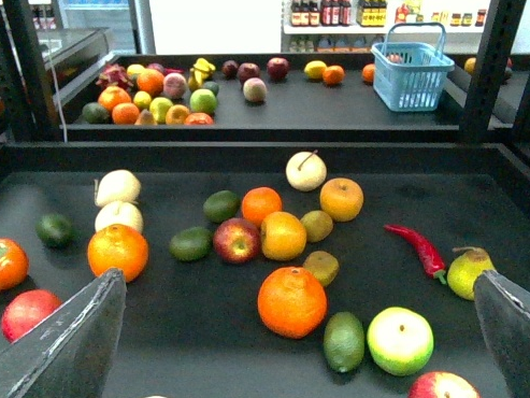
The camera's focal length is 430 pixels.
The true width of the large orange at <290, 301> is 0.10 meters.
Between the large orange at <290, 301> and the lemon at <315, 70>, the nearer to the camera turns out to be the large orange.
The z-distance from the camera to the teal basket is 1.39 meters.
